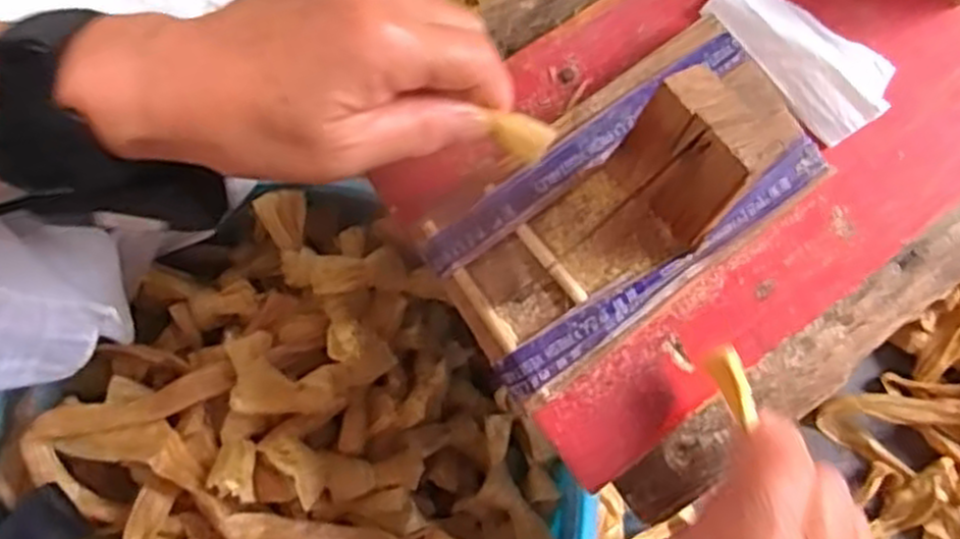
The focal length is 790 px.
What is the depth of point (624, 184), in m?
0.253
